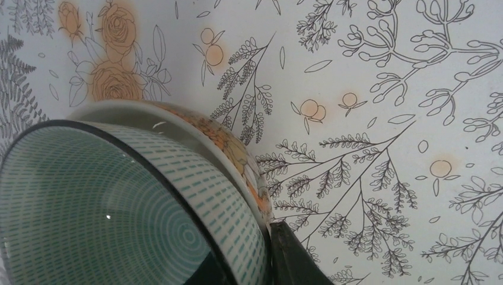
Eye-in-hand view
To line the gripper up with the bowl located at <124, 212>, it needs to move 6.6 centimetres to the left.
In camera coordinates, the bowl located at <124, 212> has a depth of 12.8 centimetres.
